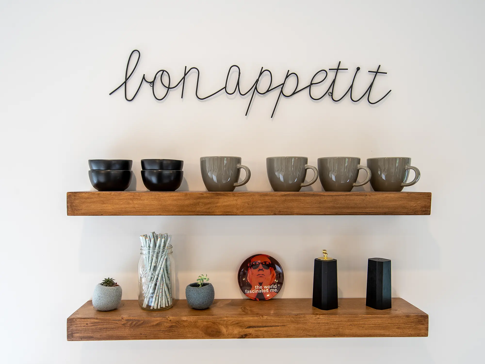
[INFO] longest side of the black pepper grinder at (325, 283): 15.4 cm
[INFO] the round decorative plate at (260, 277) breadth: 12.4 cm
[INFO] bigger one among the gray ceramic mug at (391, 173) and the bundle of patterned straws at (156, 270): The bundle of patterned straws
